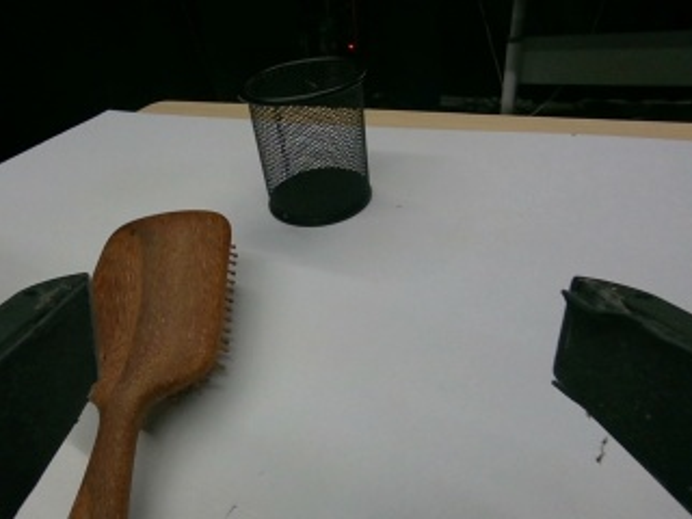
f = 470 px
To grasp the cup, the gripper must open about 0.08 m.
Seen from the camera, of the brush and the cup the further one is the cup.
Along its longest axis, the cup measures 0.12 m.
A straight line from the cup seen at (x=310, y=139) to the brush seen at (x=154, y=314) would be 0.16 m long.
